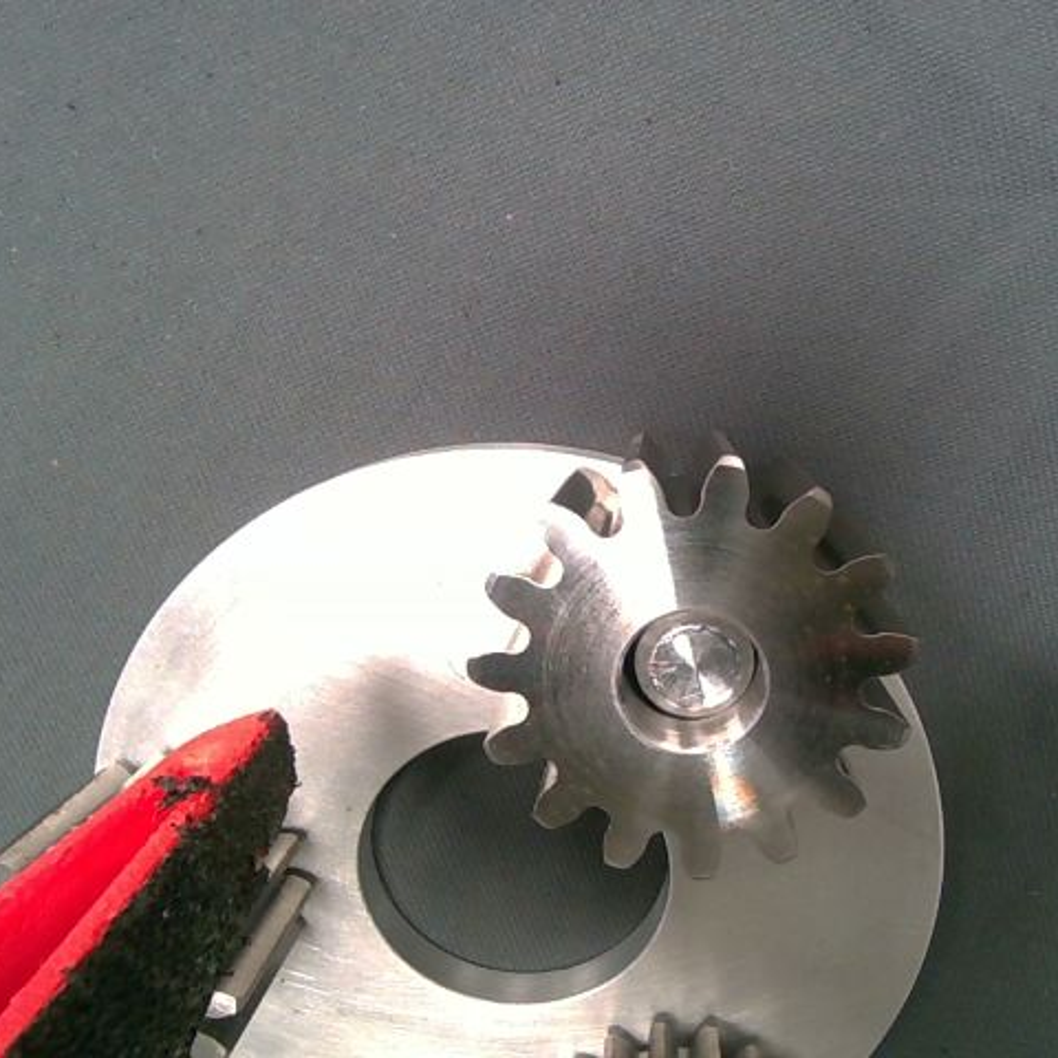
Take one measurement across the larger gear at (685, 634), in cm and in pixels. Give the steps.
True size ~ 4.3 cm
Opposite edges: (646, 461), (731, 830)
Apparent size = sqrt((731 - 646)**2 + (830 - 461)**2) = 379 px
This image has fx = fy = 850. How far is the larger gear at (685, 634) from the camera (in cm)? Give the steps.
Distance = focal length * true size / apparent size = 850 * 4.3 / 379 = 9.6 cm
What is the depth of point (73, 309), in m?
0.125
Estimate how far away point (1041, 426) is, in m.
0.126
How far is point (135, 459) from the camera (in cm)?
12.9
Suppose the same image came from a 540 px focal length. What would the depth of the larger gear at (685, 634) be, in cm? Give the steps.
Distance = focal length * true size / apparent size = 540 * 4.3 / 379 = 6.1 cm
